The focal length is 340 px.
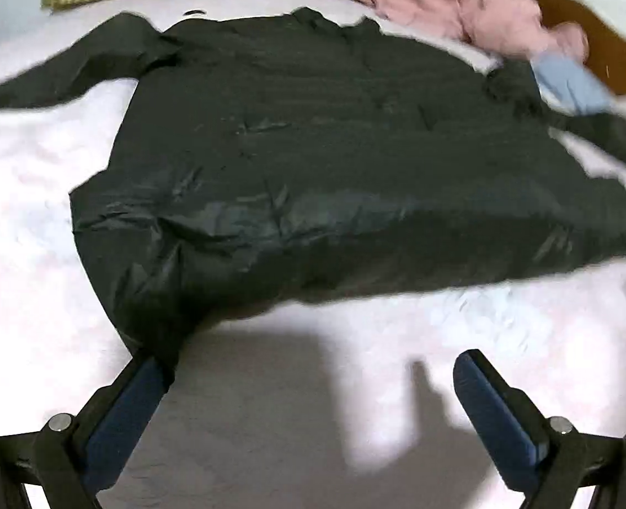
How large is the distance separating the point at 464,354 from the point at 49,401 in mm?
161

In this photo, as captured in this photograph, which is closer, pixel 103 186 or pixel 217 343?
pixel 217 343

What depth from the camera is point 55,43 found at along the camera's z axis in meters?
0.415

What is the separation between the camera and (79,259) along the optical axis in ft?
0.477

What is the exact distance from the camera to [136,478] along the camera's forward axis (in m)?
0.091

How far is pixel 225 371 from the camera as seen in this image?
0.128 m

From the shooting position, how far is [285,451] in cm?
11.1

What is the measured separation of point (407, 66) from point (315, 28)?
0.150m

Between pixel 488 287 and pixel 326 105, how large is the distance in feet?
0.671

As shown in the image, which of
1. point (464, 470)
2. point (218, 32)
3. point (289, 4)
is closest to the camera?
point (464, 470)

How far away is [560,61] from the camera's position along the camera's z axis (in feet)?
2.388

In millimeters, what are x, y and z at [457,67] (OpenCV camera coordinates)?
(255, -327, 489)

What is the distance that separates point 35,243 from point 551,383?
302mm

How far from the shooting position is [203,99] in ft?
0.850

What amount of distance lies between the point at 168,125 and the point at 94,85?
0.580 feet

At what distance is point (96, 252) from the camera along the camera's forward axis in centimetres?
13.3

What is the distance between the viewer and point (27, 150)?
0.199m

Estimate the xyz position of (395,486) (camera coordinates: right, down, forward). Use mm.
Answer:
(32, 90, 107)

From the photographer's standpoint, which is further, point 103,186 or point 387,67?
point 387,67

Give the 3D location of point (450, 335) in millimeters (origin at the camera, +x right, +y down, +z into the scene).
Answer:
(69, 41, 158)

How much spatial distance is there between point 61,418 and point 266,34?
48.8 centimetres

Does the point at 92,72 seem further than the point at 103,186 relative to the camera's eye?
Yes

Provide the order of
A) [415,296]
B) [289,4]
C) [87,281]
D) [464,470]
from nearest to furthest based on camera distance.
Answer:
[464,470], [87,281], [415,296], [289,4]
